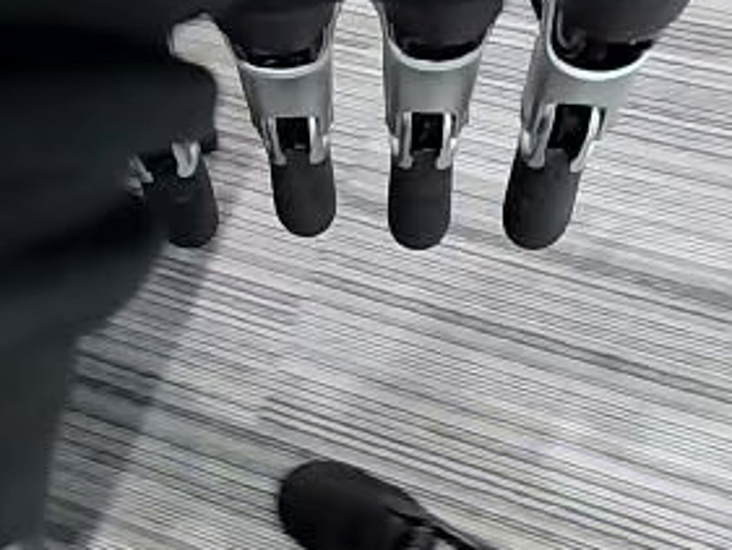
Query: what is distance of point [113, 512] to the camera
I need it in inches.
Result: 22.9 in
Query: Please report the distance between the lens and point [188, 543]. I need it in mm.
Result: 566 mm
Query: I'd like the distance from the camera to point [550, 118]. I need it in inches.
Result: 5.8 in
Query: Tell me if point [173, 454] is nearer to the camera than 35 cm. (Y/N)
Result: N
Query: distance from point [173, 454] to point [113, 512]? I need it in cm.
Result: 5.9 cm
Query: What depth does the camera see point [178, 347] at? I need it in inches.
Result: 24.6 in
